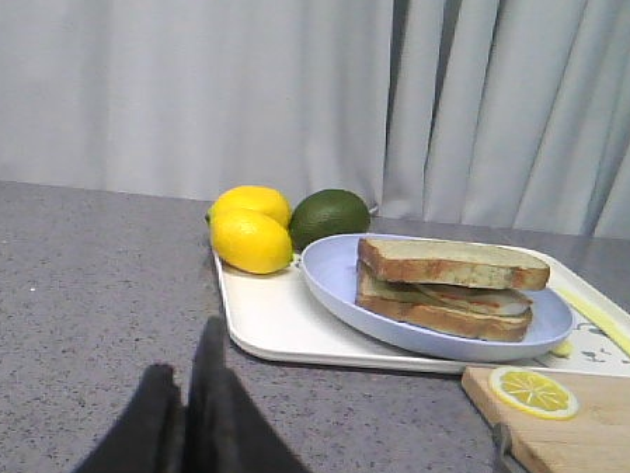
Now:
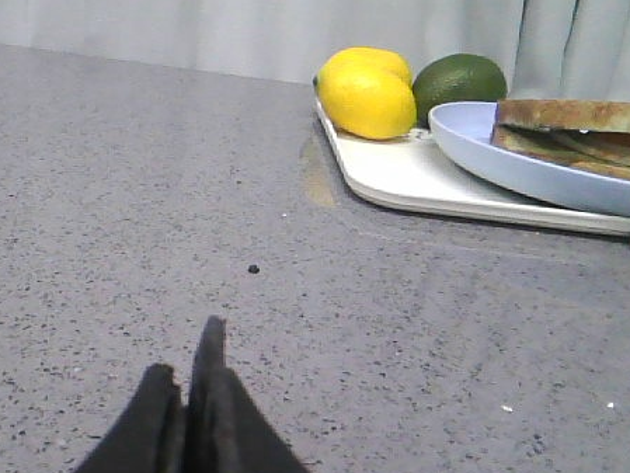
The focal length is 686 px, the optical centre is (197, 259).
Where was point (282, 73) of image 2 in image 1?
[183, 190]
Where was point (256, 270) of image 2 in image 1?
hidden
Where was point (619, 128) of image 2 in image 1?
[447, 280]
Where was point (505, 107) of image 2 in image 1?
[363, 249]
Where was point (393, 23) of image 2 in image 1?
[278, 147]
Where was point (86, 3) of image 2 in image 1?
out of view
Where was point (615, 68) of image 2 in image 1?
[467, 181]
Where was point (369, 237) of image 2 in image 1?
hidden
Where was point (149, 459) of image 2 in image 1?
on the gripper
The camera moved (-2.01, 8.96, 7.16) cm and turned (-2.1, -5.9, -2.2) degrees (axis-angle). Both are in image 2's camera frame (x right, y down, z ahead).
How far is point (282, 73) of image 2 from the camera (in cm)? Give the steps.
Same point in image 1: (183, 190)
Lens distortion: small
With the camera's turn undone = (183, 190) rotated by (2.1, 5.9, 2.2) degrees = (257, 165)
Parallax in y = 165 - 73 = 92 px
Pixels from centre = 165 - 259 = -94 px
Depth = (focal length · move down - pixels from centre · move ahead) / parallax = (686 · 8.96 - (-94) · 7.16) / 92 = (6146.56 - (-673.04)) / 92 = 6819.6 / 92 = 74.1 cm
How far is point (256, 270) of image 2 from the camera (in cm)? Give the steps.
Same point in image 1: hidden, so can't triangulate
Depth ≈ 33.3 cm
